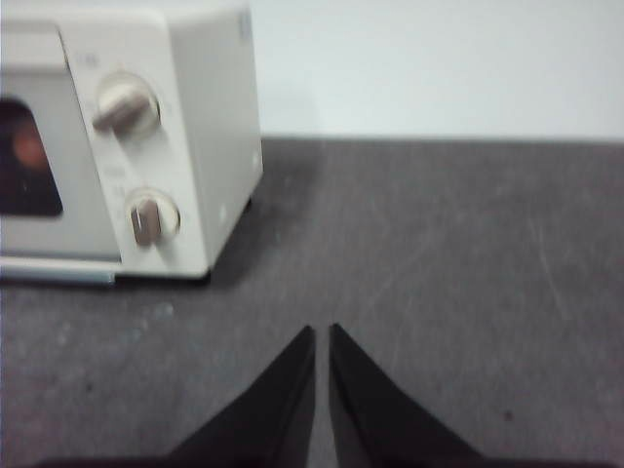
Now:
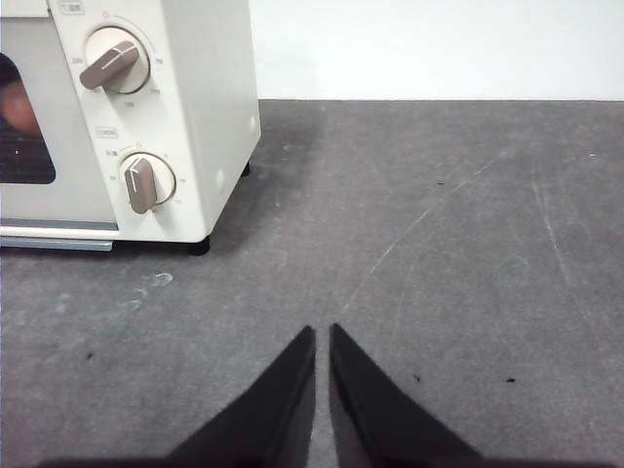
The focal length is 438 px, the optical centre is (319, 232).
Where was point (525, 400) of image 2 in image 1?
[523, 436]
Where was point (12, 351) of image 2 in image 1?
[12, 382]
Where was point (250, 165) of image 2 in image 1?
[251, 200]
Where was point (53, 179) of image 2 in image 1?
[59, 215]
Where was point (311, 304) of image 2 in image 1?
hidden
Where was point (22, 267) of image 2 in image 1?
[25, 299]
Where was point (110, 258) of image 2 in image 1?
[112, 290]
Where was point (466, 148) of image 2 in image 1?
[462, 185]
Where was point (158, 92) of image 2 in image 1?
[166, 134]
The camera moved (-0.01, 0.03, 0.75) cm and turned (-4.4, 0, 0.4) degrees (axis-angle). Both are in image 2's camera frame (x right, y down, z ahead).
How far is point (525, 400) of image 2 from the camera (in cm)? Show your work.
Same point in image 1: (523, 436)
Lens distortion: small
With the camera's turn undone = (523, 436) rotated by (4.4, 0, -0.4) degrees = (518, 395)
Shift in x = 518 - 525 = -7 px, too small to triangulate
Estimated depth ≈ 23.9 cm
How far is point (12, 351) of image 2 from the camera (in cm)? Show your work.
Same point in image 1: (12, 382)
Lens distortion: small
With the camera's turn undone = (12, 382) rotated by (4.4, 0, -0.4) degrees = (20, 347)
Shift in x = 20 - 12 = 8 px, too small to triangulate
Estimated depth ≈ 26.8 cm
